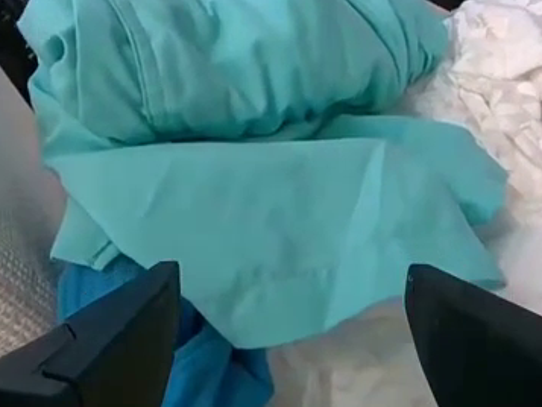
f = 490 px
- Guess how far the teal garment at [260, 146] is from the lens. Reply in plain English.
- It's roughly 8.2 inches from the lens.
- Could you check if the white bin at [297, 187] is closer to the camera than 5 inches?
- This image doesn't seem to have a white bin in it.
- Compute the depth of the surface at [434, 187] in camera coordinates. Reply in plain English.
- Depth: 7.9 inches.
